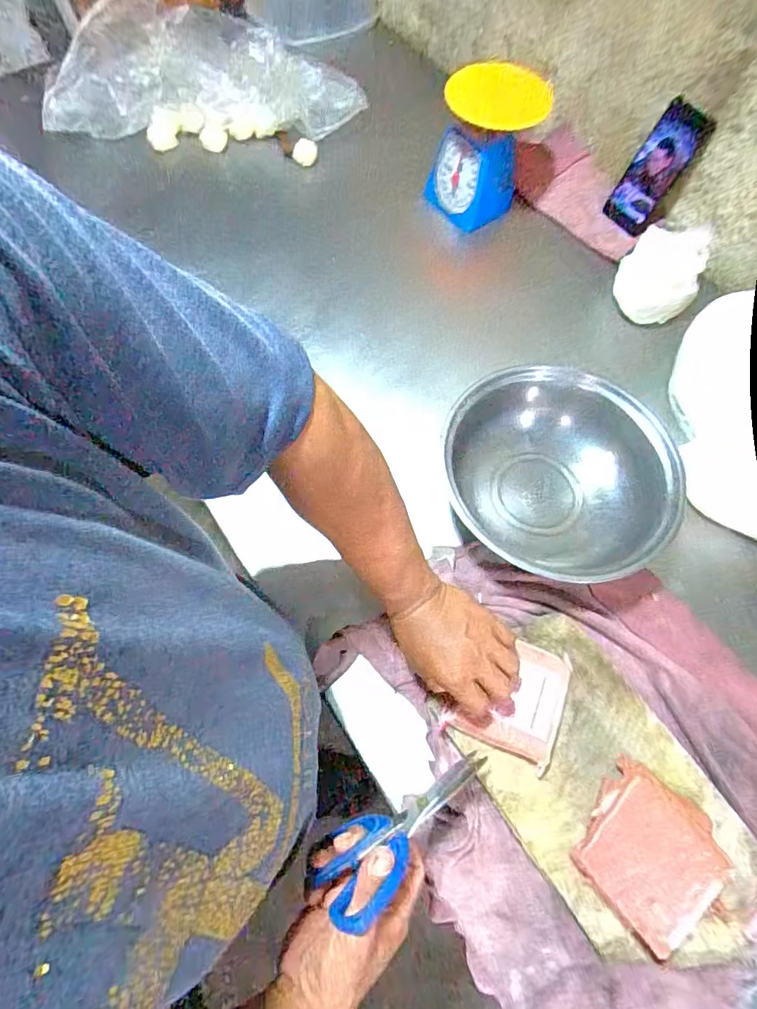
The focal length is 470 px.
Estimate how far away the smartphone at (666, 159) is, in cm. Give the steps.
Edge pixels: (697, 109), (618, 227)
Actual size across the line of sight ≈ 22.2 cm
Apparent size = √((697 - 618)² + (227 - 109)²) = 142 px
Distance from the camera = focal length · actual size / apparent size = 470 · 22.2 / 142 = 73.5 cm
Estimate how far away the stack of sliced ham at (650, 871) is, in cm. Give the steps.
Edge pixels: (592, 813), (713, 903)
Actual size across the line of sight ≈ 13.5 cm
Apparent size = √((713 - 592)² + (903 - 813)²) = 151 px
Distance from the camera = focal length · actual size / apparent size = 470 · 13.5 / 151 = 42.0 cm
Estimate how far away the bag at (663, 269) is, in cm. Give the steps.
Edge pixels: (617, 267), (706, 267)
Actual size across the line of sight ≈ 13.6 cm
Apparent size = 706 - 617 = 89 px
Distance from the camera = focal length · actual size / apparent size = 470 · 13.6 / 89 = 71.8 cm
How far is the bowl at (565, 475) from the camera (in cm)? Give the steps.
Edge pixels: (446, 475), (685, 475)
Actual size across the line of sight ≈ 29.3 cm
Apparent size = 685 - 446 = 239 px
Distance from the camera = focal length · actual size / apparent size = 470 · 29.3 / 239 = 57.6 cm
